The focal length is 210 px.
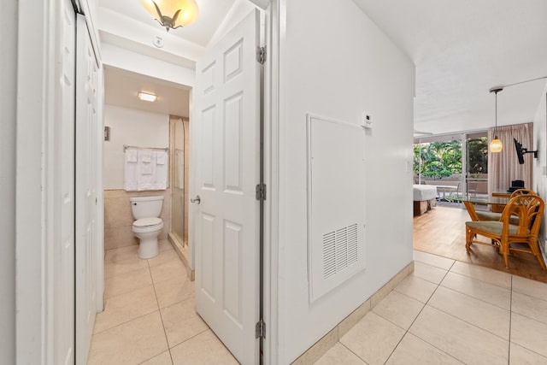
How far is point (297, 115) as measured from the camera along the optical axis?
1203 mm

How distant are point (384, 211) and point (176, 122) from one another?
348cm

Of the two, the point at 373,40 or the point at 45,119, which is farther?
the point at 373,40

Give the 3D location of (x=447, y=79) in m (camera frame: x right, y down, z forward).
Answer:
(2.41, -1.42, 2.95)

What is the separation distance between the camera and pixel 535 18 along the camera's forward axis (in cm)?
173

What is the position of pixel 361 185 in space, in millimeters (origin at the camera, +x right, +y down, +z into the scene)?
(663, 26, 1611)

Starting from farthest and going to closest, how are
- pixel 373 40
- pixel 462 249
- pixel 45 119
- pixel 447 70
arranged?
pixel 462 249 > pixel 447 70 > pixel 373 40 > pixel 45 119

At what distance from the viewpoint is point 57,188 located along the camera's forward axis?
0.71 meters

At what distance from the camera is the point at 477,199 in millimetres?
4117

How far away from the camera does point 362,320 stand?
1.65 m

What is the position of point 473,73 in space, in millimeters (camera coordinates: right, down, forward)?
(2604, -1416, 2779)

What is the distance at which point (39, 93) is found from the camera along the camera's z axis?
56 centimetres

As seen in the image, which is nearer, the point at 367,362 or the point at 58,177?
the point at 58,177

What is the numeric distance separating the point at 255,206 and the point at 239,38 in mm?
1004

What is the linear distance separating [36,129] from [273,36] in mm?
1035

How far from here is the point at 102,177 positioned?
181cm

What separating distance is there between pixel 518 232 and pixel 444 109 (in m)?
2.79

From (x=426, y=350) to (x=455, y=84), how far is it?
347cm

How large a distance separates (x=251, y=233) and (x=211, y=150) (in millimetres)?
691

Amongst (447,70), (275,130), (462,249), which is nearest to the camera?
(275,130)

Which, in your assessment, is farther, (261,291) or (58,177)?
(261,291)

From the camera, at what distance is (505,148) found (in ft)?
19.2

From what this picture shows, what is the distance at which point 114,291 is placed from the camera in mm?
2041
